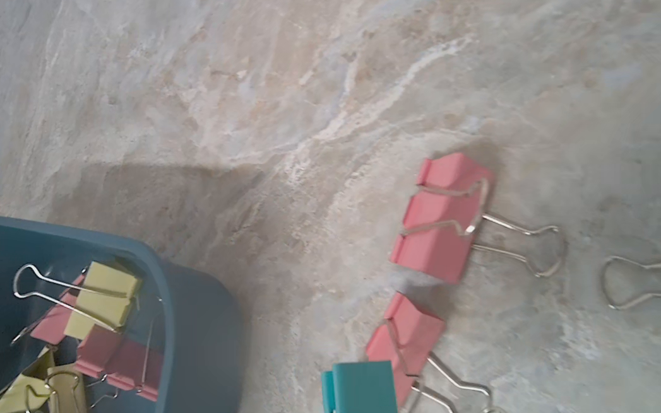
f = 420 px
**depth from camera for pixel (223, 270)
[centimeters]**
26.6 centimeters.

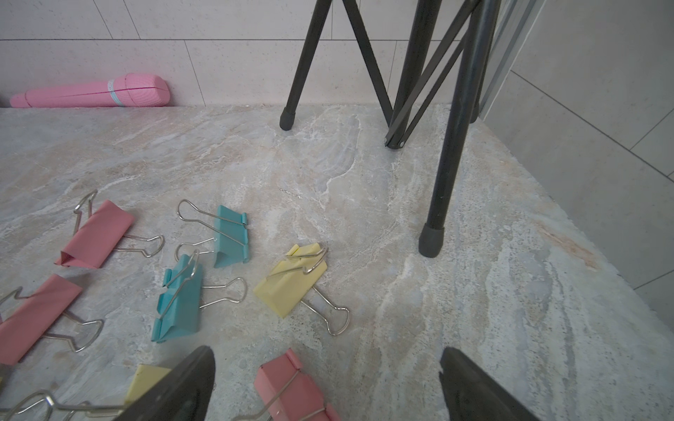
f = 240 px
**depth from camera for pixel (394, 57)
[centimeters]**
37.6 centimeters.

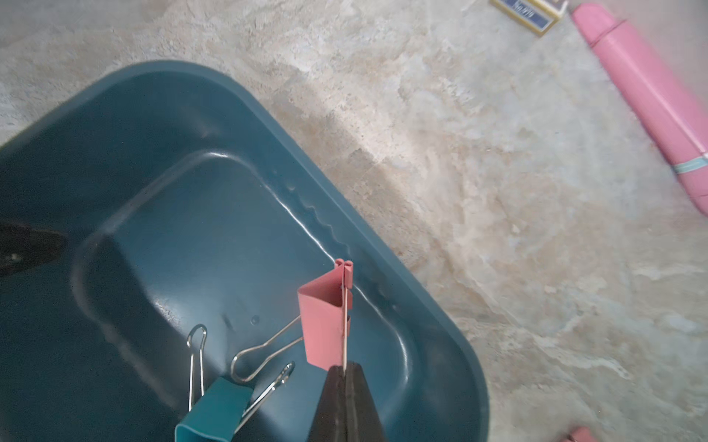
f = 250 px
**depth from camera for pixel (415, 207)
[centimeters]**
19.5 centimeters.

